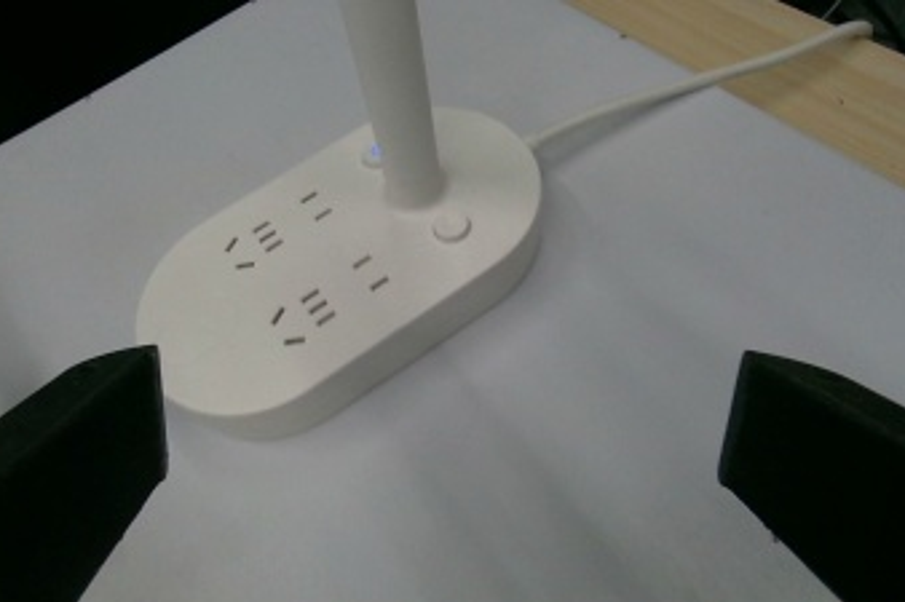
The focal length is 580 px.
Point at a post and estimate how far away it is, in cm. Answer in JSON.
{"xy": [394, 92], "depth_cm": 18.9}
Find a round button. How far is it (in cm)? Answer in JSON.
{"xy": [451, 226], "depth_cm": 23.1}
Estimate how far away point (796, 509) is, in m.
0.08
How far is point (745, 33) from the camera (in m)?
0.32
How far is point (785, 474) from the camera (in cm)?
8.1
